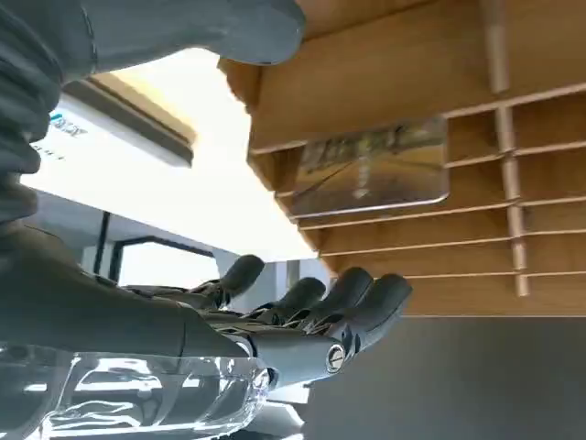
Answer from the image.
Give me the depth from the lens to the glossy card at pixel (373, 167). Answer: 13.0 cm.
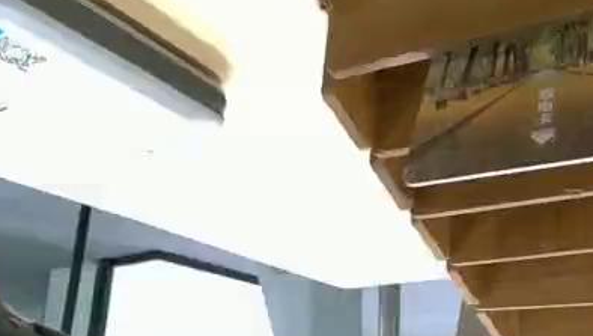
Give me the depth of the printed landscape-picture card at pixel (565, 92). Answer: 11.0 cm.
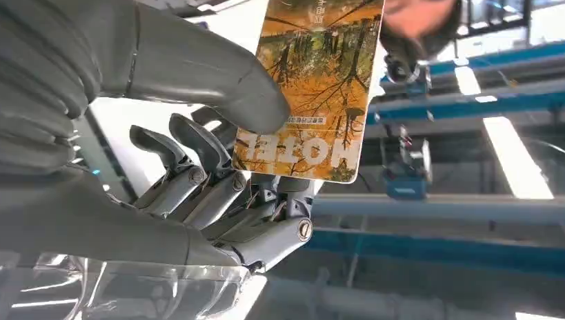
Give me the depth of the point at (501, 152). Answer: 231.8 cm.
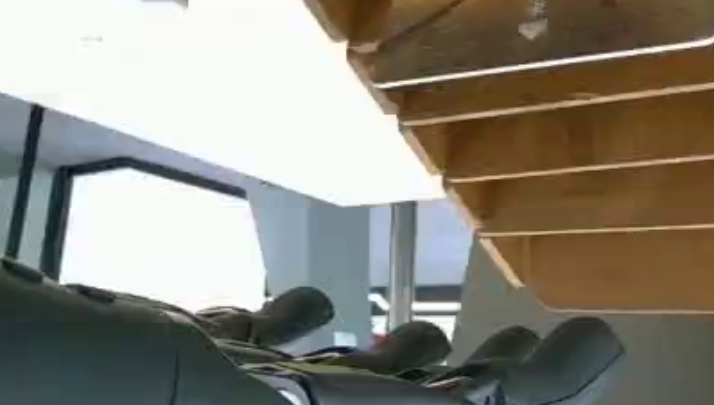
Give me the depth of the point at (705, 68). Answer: 14.3 cm.
